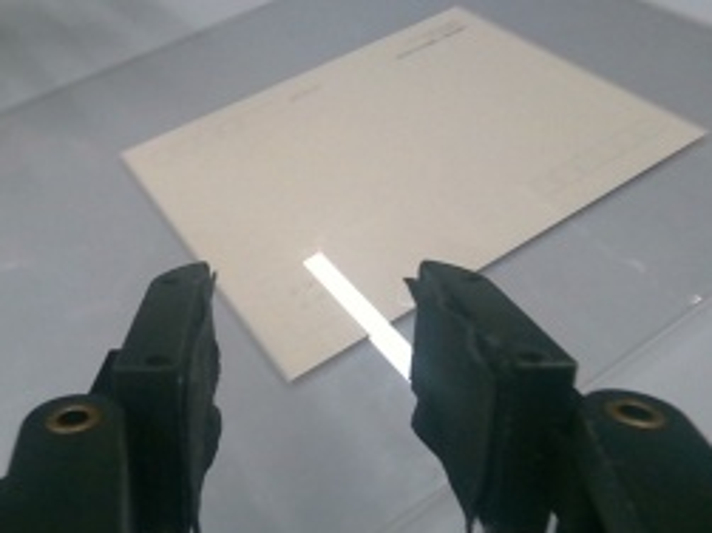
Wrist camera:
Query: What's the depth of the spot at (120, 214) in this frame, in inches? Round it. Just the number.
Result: 9
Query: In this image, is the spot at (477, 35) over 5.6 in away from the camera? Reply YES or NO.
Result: YES
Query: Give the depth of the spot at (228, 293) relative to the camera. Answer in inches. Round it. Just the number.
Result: 8
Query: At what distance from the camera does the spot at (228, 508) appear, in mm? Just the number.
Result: 155
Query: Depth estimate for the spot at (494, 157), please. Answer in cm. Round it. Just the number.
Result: 25
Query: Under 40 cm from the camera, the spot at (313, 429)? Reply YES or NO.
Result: YES
